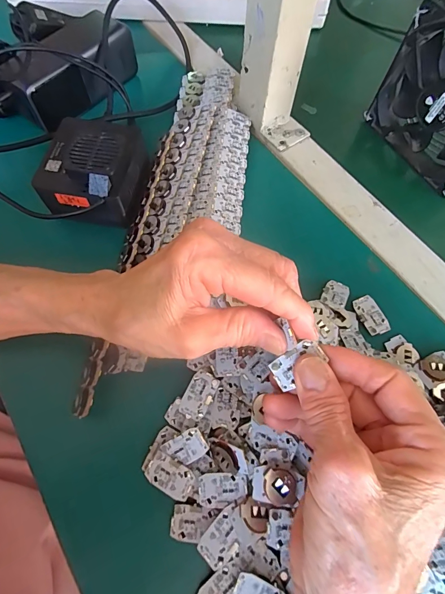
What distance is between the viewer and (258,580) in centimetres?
20.7

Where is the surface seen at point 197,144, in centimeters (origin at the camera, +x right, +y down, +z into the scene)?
(-2.3, -13.9, 30.2)

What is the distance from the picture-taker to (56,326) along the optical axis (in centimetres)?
21.3

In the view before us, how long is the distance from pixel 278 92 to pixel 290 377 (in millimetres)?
255

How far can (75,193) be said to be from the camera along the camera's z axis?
262 millimetres

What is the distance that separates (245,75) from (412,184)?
8.52 inches

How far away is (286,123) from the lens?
1.125 ft

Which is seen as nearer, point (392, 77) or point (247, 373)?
point (247, 373)

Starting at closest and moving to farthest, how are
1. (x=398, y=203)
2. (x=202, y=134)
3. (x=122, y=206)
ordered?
(x=122, y=206)
(x=202, y=134)
(x=398, y=203)

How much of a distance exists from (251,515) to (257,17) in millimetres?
345

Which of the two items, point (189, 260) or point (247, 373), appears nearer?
point (189, 260)

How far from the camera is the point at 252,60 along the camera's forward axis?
0.942ft

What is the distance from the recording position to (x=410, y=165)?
343 mm

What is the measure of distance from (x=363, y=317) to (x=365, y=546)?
0.524 feet

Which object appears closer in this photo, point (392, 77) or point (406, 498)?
point (406, 498)

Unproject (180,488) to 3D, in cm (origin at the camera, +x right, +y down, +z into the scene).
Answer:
(-2.6, 11.3, 22.2)

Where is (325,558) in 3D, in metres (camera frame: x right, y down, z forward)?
(0.040, 0.100, 0.146)

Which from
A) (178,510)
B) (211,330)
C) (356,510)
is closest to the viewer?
(356,510)

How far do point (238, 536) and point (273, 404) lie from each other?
7.9 centimetres

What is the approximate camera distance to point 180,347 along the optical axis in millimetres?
174

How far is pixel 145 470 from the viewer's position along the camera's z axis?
22.8 centimetres

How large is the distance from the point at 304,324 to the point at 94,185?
0.186 metres

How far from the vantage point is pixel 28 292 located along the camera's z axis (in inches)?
8.05
